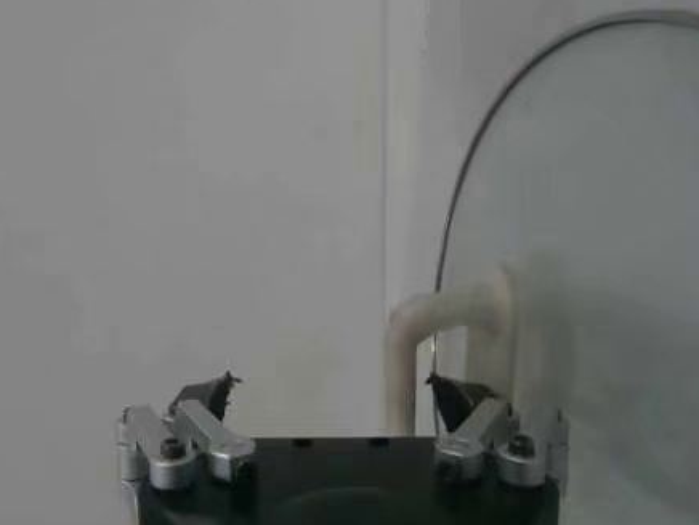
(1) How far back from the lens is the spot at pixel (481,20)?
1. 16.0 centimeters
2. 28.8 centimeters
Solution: 2
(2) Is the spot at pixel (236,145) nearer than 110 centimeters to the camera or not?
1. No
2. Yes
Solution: 2
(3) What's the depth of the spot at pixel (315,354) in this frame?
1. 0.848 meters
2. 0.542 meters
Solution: 2
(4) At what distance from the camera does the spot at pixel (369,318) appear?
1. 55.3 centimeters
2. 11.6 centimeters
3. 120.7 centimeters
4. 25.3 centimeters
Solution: 1
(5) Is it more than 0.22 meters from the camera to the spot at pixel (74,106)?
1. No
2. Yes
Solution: 2
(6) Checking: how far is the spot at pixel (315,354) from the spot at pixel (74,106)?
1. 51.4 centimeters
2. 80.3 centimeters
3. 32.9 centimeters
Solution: 3
